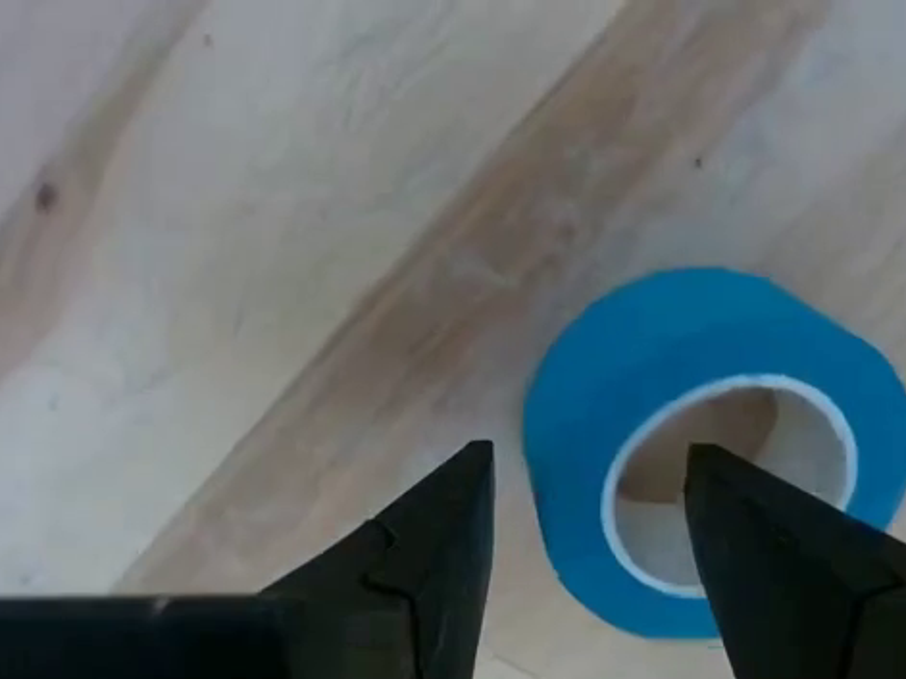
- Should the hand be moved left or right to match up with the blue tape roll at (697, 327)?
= right
